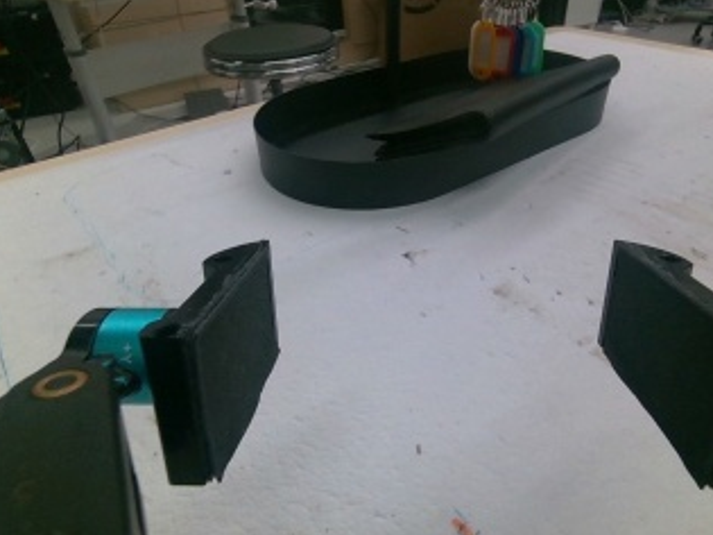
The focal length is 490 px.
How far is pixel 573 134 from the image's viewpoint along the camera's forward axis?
0.35 meters

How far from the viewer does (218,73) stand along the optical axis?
111.9 centimetres

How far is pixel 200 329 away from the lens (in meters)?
0.07

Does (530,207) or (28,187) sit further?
(28,187)

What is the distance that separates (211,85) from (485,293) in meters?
2.35

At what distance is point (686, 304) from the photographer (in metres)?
0.08

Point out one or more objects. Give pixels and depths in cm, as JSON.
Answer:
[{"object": "black oval tray", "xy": [302, 184], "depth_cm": 29.1}]

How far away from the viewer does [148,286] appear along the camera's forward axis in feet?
0.80

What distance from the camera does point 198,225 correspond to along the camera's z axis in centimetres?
28.8

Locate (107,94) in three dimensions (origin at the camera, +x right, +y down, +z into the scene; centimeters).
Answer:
(-79.6, -55.7, 164.0)

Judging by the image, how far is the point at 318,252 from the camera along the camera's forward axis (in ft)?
0.84

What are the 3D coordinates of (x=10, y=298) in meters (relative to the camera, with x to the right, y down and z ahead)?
(-0.164, 0.015, 0.247)

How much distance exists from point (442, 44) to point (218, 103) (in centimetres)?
118.6

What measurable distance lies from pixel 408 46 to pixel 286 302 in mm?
2579

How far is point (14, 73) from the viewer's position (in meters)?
2.19

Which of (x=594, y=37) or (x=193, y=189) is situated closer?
(x=193, y=189)

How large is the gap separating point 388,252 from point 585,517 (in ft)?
0.49

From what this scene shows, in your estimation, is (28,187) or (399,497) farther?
(28,187)
